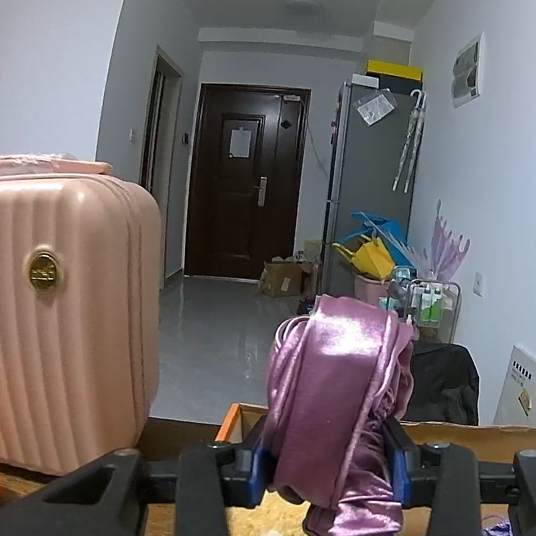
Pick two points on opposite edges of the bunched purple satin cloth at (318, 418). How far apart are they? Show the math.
Actual span: about 3.7 cm
Opposite edges: (266, 414), (398, 424)
Span in the image = sqrt((398 - 266)^2 + (424 - 414)^2) = 132 px
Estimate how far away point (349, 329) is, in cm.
11.2
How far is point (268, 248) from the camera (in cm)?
458.0
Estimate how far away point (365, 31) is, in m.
3.484
